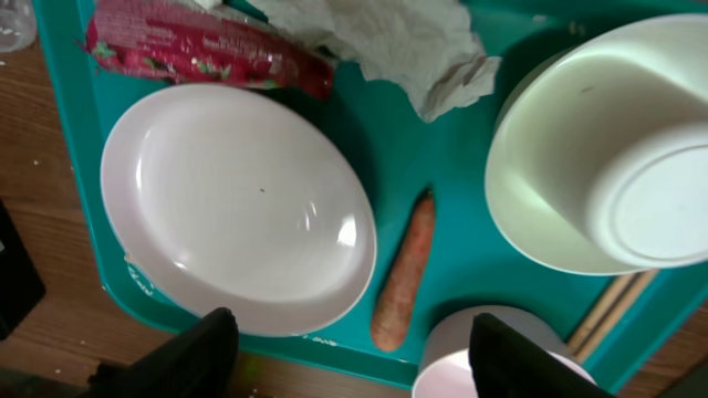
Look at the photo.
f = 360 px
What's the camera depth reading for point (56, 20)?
19.6cm.
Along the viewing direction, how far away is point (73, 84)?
21.4cm.
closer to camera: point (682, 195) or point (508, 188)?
Point (682, 195).
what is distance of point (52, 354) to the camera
38.8cm.
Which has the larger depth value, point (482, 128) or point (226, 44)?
Point (482, 128).
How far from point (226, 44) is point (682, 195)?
19.2cm.
